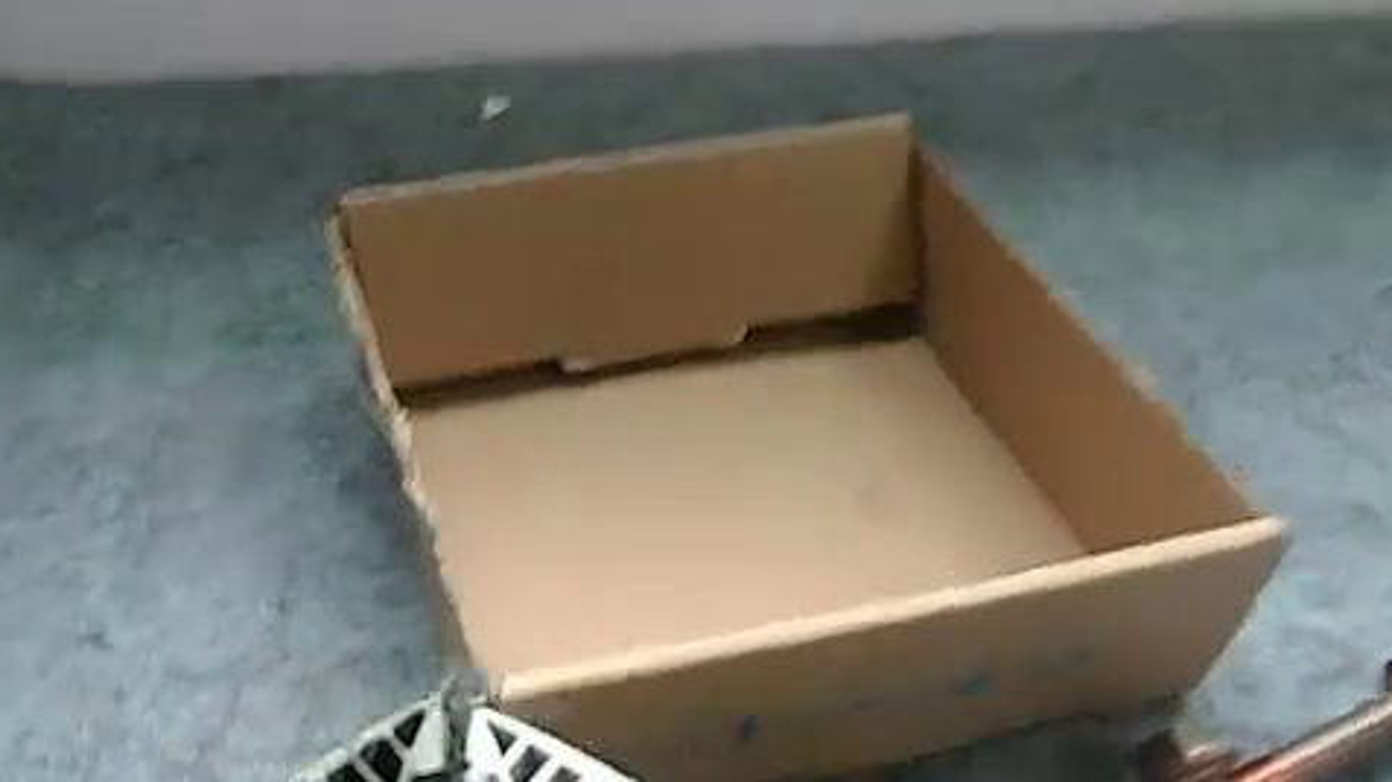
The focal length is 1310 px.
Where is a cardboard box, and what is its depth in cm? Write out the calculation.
Location: (789, 491)
Opposite edges: (422, 510), (1148, 392)
Span in pixels = sqrt((1148 - 422)^2 + (510 - 392)^2) = 736 px
True span ≈ 16.2 cm
Distance = focal length * true span / span in pixels = 1310 * 16.2 / 736 = 28.8 cm
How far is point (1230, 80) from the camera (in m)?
0.463
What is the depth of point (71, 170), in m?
0.421
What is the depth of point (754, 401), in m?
0.340
